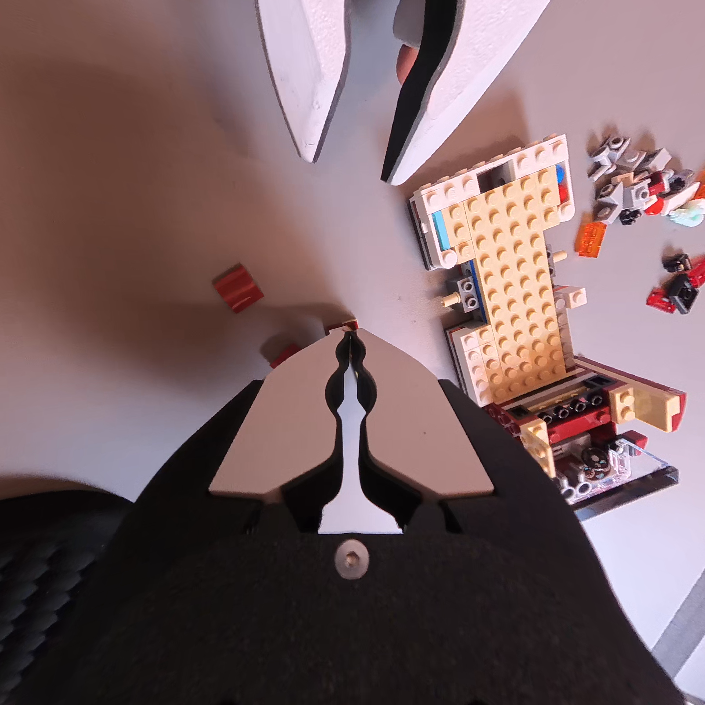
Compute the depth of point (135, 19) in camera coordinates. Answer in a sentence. Along the camera's viewing axis, point (135, 19) is 11 centimetres out.
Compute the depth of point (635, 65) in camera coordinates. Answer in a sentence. Along the camera's viewing axis, point (635, 65) is 13 centimetres out.
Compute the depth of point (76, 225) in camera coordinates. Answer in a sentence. Along the camera's viewing axis, point (76, 225) is 13 centimetres out.
